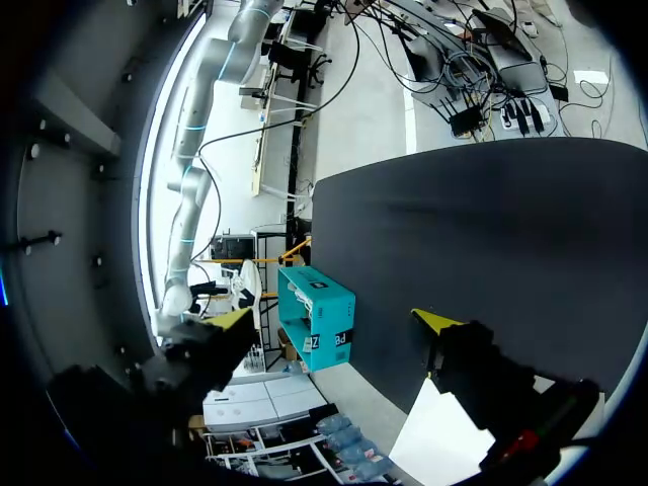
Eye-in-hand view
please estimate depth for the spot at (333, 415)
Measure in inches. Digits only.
83.1
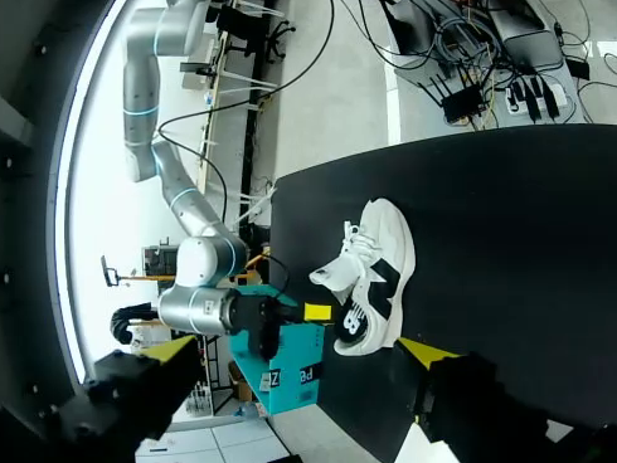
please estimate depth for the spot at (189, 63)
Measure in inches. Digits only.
96.2
